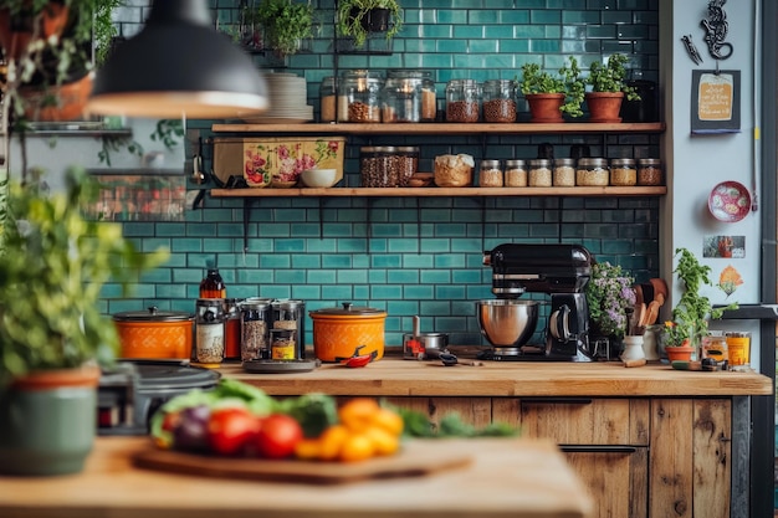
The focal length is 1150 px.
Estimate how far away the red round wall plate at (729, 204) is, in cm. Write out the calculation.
Endpoints: (707, 202), (751, 202)
Physical span ≈ 19.9 cm
Apparent span = 751 - 707 = 44 px
Distance from the camera = focal length * physical span / apparent span = 1150 * 19.9 / 44 = 520.1 cm
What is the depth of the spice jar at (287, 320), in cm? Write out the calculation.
Endpoints: (298, 299), (297, 358)
Physical span ≈ 25.7 cm
Apparent span = sqrt((298 - 297)^2 + (358 - 299)^2) = 59 px
Distance from the camera = focal length * physical span / apparent span = 1150 * 25.7 / 59 = 500.9 cm
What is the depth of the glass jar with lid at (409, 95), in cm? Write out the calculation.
Endpoints: (382, 95), (436, 95)
Physical span ≈ 24.3 cm
Apparent span = 436 - 382 = 54 px
Distance from the camera = focal length * physical span / apparent span = 1150 * 24.3 / 54 = 517.5 cm
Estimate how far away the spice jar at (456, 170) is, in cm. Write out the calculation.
Endpoints: (433, 170), (474, 170)
Physical span ≈ 18.4 cm
Apparent span = 474 - 433 = 41 px
Distance from the camera = focal length * physical span / apparent span = 1150 * 18.4 / 41 = 516.1 cm
